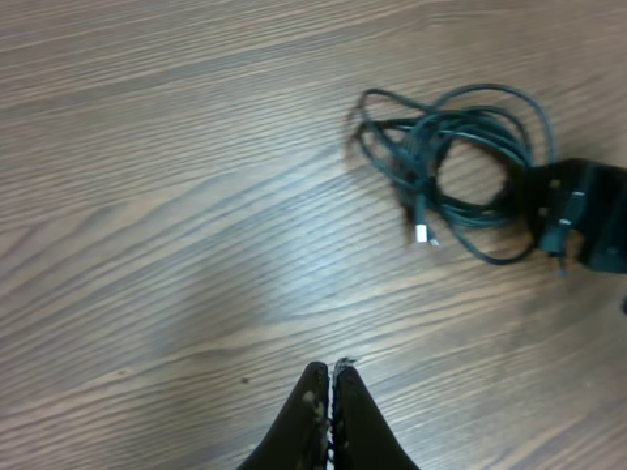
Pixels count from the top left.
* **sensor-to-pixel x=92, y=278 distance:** 31.8 cm
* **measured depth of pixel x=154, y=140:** 33.3 cm
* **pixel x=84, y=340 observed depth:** 31.3 cm
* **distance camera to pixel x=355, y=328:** 33.6 cm
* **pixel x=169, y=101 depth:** 33.8 cm
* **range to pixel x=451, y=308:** 34.6 cm
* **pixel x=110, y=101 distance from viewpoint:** 33.2 cm
